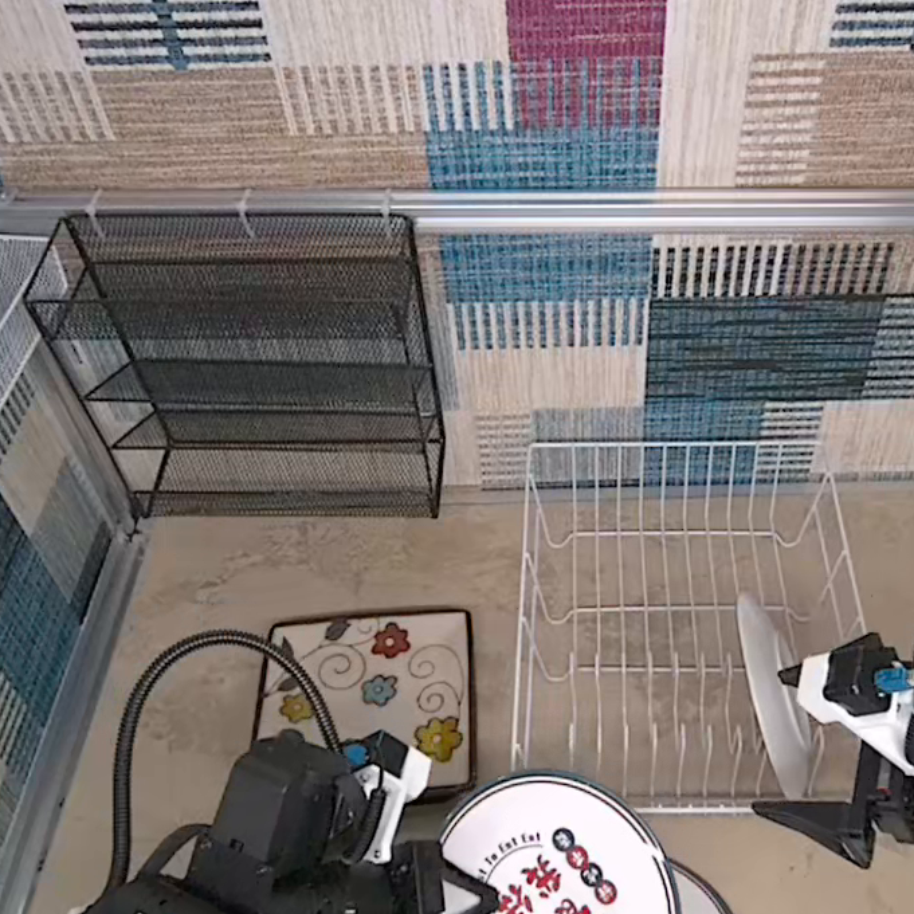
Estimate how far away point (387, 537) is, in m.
1.19
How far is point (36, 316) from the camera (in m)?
0.88
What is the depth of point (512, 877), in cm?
73.5
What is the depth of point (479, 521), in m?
1.21
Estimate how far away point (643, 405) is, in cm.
117.4
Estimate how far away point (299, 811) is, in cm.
57.1
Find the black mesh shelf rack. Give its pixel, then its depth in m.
(232, 365), 1.117 m
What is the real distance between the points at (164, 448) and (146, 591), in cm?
16.4
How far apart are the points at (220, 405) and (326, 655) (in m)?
0.33
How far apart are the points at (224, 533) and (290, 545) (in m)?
0.09
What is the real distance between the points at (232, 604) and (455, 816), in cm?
53.5
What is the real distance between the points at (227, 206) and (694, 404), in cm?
53.5
